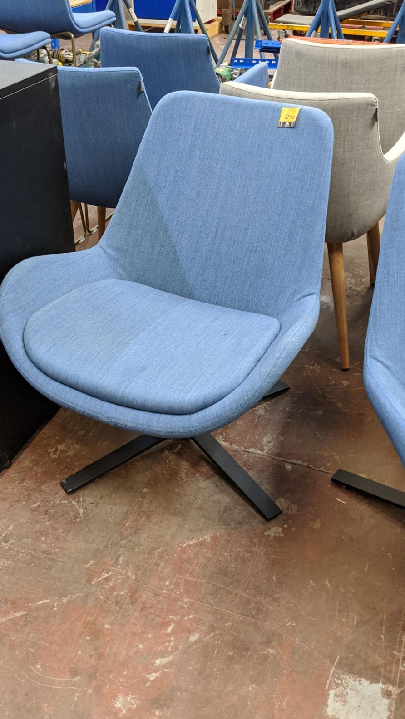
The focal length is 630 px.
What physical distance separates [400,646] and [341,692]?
0.54 feet

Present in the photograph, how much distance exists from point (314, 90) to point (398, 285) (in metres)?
1.05

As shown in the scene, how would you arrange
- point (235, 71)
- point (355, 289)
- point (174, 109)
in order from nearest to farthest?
point (174, 109) < point (355, 289) < point (235, 71)

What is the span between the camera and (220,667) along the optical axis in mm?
1255

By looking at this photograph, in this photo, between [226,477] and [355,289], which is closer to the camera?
[226,477]

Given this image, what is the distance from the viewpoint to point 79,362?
1.30m

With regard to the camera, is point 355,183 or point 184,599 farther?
point 355,183

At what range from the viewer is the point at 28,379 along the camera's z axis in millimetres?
1335

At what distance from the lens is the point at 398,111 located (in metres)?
2.20

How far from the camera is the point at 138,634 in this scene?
131cm

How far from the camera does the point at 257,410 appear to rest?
189 cm

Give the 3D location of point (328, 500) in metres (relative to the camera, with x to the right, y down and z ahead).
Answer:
(0.32, 0.35, 1.61)

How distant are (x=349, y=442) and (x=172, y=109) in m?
1.02

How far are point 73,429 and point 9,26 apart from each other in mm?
3472

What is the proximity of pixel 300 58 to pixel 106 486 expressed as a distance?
146cm

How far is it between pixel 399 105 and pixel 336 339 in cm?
84

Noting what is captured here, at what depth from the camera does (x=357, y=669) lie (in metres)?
1.26

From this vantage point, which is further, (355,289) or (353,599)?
(355,289)

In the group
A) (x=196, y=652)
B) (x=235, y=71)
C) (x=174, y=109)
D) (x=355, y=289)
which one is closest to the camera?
(x=196, y=652)

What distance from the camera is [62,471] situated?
166 centimetres

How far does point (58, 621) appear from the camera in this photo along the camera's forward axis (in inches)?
52.0

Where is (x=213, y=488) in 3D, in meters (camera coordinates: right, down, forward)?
(0.03, 0.33, 1.63)

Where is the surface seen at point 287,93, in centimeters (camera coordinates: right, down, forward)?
(21, -67, 156)
